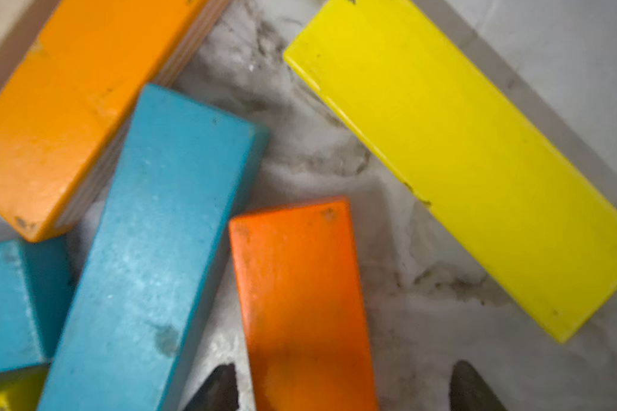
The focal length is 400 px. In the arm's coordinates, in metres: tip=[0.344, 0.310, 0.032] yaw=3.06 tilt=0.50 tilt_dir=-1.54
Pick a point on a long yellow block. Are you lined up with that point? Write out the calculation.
Long yellow block: pixel (461, 149)
Spot straight below the gripper: (346, 386)
Gap right in the picture: about 0.026 m
Gap up in the picture: about 0.052 m
Picture right, in the arm's axes = (cos(yaw), sin(yaw)) = (cos(3.06), sin(3.06)) = (-0.997, 0.082)
Picture up, in the arm's axes = (-sin(yaw), cos(yaw)) = (-0.082, -0.997)
Move = gap right * picture right + gap up * picture up = 0.026 * (-0.997, 0.082) + 0.052 * (-0.082, -0.997) = (-0.030, -0.050) m
New position = tip + move = (0.344, 0.310) + (-0.030, -0.050) = (0.314, 0.260) m
Length of the move = sqrt((-0.030)^2 + (-0.050)^2) = 0.058 m
Lined up (within 0.02 m)? 0.058 >= 0.02, so no
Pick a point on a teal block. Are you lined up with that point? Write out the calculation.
Teal block: pixel (151, 275)
Spot straight below the gripper: (346, 386)
Gap right in the picture: about -0.046 m
Gap up in the picture: about 0.024 m
Picture right, in the arm's axes = (cos(yaw), sin(yaw)) = (cos(3.06), sin(3.06)) = (-0.997, 0.082)
Picture up, in the arm's axes = (-sin(yaw), cos(yaw)) = (-0.082, -0.997)
Move = gap right * picture right + gap up * picture up = -0.046 * (-0.997, 0.082) + 0.024 * (-0.082, -0.997) = (0.044, -0.028) m
New position = tip + move = (0.344, 0.310) + (0.044, -0.028) = (0.388, 0.282) m
Length of the move = sqrt(0.044^2 + (-0.028)^2) = 0.052 m
Lined up (within 0.02 m)? 0.052 >= 0.02, so no
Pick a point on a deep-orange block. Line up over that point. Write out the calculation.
Deep-orange block: pixel (307, 330)
Spot straight below the gripper: (346, 386)
Gap right in the picture: about -0.009 m
Gap up in the picture: about 0.014 m
Picture right, in the arm's axes = (cos(yaw), sin(yaw)) = (cos(3.06), sin(3.06)) = (-0.997, 0.082)
Picture up, in the arm's axes = (-sin(yaw), cos(yaw)) = (-0.082, -0.997)
Move = gap right * picture right + gap up * picture up = -0.009 * (-0.997, 0.082) + 0.014 * (-0.082, -0.997) = (0.008, -0.015) m
New position = tip + move = (0.344, 0.310) + (0.008, -0.015) = (0.352, 0.295) m
Length of the move = sqrt(0.008^2 + (-0.015)^2) = 0.017 m
Lined up before moving (within 0.02 m)? 0.017 < 0.02, so yes
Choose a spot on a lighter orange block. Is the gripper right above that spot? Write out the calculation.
Lighter orange block: pixel (102, 51)
Spot straight below the gripper: (346, 386)
Gap right in the picture: about -0.058 m
Gap up in the picture: about 0.074 m
Picture right, in the arm's axes = (cos(yaw), sin(yaw)) = (cos(3.06), sin(3.06)) = (-0.997, 0.082)
Picture up, in the arm's axes = (-sin(yaw), cos(yaw)) = (-0.082, -0.997)
Move = gap right * picture right + gap up * picture up = -0.058 * (-0.997, 0.082) + 0.074 * (-0.082, -0.997) = (0.052, -0.079) m
New position = tip + move = (0.344, 0.310) + (0.052, -0.079) = (0.396, 0.231) m
Length of the move = sqrt(0.052^2 + (-0.079)^2) = 0.095 m
Lined up (within 0.02 m)? 0.095 >= 0.02, so no
